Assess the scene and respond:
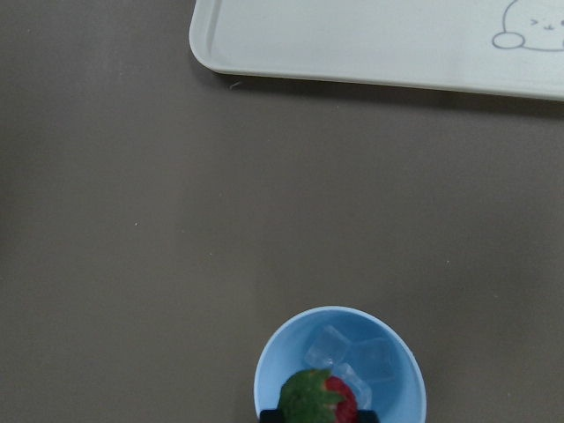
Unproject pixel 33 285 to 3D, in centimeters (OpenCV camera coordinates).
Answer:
(-20.4, 6.1, 33.1)

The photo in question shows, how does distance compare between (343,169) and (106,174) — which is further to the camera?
(106,174)

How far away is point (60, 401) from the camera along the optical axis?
30.8 centimetres

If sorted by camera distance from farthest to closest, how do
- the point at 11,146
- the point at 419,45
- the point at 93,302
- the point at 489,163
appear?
the point at 11,146
the point at 93,302
the point at 419,45
the point at 489,163

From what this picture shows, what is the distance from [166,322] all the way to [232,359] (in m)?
0.06

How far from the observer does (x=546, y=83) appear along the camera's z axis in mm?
254

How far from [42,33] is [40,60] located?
1.04 inches

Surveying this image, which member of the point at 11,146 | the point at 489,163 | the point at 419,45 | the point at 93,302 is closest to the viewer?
the point at 489,163

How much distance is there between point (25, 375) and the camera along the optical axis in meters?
0.32

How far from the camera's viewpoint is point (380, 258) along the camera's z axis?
0.872 ft

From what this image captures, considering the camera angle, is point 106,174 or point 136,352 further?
point 106,174

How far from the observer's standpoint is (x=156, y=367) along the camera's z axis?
0.29 m

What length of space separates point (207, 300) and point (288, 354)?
3.71 inches

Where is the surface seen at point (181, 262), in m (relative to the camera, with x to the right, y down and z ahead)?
(-0.075, 0.038, 0.301)

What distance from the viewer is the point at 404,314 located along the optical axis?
0.26 metres

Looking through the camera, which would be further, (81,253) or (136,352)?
(81,253)

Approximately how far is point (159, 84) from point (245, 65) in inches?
2.95

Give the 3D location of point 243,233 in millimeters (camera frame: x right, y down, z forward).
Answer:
(-28, 16, 292)

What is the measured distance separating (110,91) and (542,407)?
0.38 m

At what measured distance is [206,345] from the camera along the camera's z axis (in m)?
0.29

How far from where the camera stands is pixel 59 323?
0.32 m

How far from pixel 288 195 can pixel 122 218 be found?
134 millimetres

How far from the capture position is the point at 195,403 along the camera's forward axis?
282 mm
